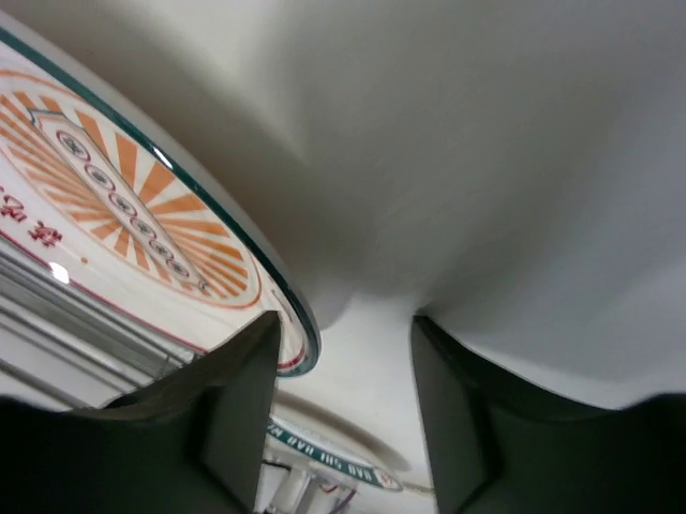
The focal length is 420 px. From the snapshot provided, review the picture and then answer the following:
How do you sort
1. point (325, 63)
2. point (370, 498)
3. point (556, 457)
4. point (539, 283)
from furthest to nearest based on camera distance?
point (370, 498)
point (539, 283)
point (325, 63)
point (556, 457)

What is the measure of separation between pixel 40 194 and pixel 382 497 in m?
0.56

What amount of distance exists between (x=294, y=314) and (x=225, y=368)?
0.120ft

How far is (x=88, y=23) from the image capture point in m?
0.10

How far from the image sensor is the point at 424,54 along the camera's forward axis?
70mm

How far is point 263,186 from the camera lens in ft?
0.40

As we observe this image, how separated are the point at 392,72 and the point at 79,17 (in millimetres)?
77

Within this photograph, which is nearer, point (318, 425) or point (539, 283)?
point (539, 283)

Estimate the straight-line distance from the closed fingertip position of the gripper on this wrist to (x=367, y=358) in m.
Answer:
0.05

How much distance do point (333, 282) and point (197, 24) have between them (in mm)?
88

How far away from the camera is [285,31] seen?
78 millimetres

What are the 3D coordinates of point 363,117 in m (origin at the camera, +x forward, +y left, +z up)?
(0.086, -0.003, 0.030)

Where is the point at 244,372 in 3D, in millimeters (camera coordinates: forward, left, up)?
(100, 25, -26)

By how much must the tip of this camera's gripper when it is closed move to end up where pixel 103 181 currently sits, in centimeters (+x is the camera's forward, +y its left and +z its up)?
(0.8, 9.0, 5.2)

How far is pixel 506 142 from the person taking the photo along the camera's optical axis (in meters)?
0.08

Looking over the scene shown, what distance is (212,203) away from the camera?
0.09m

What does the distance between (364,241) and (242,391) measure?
0.05 metres

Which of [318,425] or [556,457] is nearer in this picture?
[556,457]

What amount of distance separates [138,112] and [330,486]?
2.376 ft

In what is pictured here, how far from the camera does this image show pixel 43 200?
0.20 meters

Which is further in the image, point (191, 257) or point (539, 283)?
point (191, 257)

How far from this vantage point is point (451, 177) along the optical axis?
89 mm

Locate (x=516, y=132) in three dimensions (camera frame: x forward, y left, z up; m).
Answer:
(0.075, -0.029, 0.023)

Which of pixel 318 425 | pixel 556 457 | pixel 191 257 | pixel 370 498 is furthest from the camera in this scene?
pixel 370 498

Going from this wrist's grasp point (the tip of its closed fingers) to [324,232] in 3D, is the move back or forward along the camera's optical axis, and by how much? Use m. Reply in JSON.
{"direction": "back", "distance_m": 0.023}

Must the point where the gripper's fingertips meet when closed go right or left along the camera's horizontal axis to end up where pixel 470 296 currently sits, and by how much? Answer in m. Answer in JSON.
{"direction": "right", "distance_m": 0.037}

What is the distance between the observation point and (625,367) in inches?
4.60
